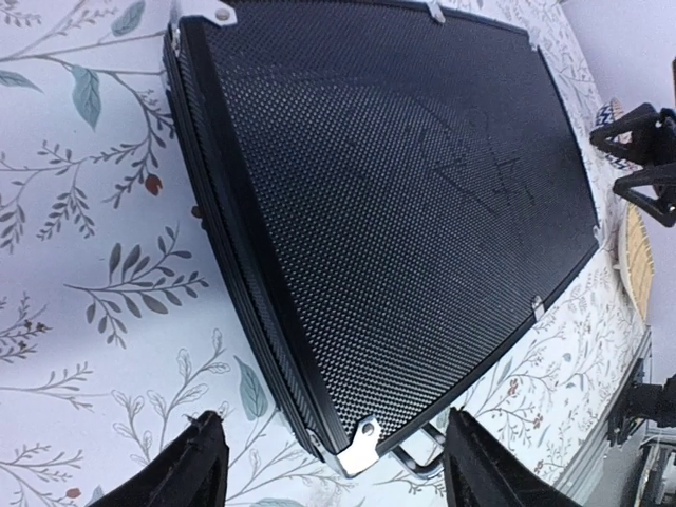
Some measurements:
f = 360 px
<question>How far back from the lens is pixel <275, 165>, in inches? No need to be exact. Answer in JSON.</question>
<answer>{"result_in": 5}</answer>
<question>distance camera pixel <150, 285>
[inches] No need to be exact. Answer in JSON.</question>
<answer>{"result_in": 6}</answer>
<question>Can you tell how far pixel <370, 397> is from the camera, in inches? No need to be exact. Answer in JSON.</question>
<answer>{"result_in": 5}</answer>
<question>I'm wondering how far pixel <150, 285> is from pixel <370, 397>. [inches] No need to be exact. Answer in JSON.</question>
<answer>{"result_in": 4}</answer>
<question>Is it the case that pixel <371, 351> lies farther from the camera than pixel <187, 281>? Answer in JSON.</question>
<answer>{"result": false}</answer>
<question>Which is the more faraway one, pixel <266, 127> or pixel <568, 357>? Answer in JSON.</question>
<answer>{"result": "pixel <568, 357>"}</answer>
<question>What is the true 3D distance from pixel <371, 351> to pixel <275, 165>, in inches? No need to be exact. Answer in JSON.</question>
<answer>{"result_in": 3}</answer>
